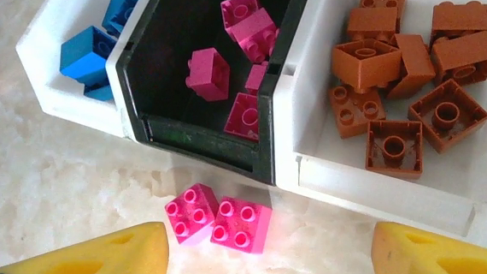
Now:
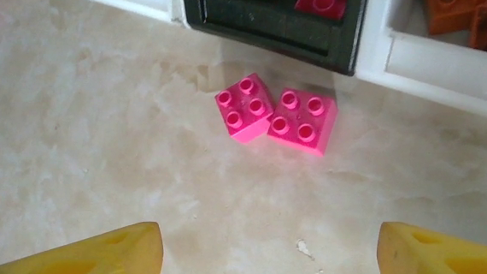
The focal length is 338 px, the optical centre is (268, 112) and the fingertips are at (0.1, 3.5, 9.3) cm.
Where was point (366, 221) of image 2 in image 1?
out of view
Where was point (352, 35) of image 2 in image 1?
[268, 159]
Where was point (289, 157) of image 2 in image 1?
[233, 257]
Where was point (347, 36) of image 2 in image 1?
[264, 159]
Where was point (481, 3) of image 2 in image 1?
[371, 119]
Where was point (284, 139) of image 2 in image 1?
[225, 245]
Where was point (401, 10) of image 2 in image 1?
[308, 131]
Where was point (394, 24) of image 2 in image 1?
[301, 146]
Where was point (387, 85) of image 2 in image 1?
[304, 194]
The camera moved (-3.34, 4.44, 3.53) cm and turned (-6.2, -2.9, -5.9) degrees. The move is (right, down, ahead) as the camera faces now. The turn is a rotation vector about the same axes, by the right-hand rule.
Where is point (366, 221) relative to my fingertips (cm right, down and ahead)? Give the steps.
Match in image 1: out of view, so can't triangulate
Depth ≈ 18.1 cm
Right of the camera = (x - centre x) · depth / focal length = (366 - 268) · 18.1 / 338 = 5.2 cm
Down from the camera = (y - centre y) · depth / focal length = (221 - 112) · 18.1 / 338 = 5.8 cm
From the fingertips = (right, down, depth) - fingertips = (5.2, 5.8, 18.1) - (0.1, 3.5, 9.3) = (5.1, 2.3, 8.8) cm
Would the fingertips close on that exact spot? no
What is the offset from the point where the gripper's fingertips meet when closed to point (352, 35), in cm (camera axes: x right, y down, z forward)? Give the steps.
Match in image 1: (268, 159)
Lens distortion: small
With the camera's turn undone = (268, 159) rotated by (6.2, 2.9, 5.9) degrees = (282, 123)
Parallax in y = 123 - 35 = 88 px
Pixels from centre = 123 - 112 = 11 px
Depth = (focal length · move down - pixels from centre · move ahead) / parallax = (338 · 4.44 - 11 · 3.53) / 88 = (1500.72 - 38.83) / 88 = 1461.89 / 88 = 16.6 cm
Right of the camera = (x - centre x) · depth / focal length = (352 - 268) · 16.6 / 338 = 4.1 cm
Down from the camera = (y - centre y) · depth / focal length = (35 - 112) · 16.6 / 338 = -3.8 cm
From the fingertips = (right, down, depth) - fingertips = (4.1, -3.8, 16.6) - (0.1, 3.5, 9.3) = (4.0, -7.3, 7.3) cm
Would the fingertips close on that exact spot? no
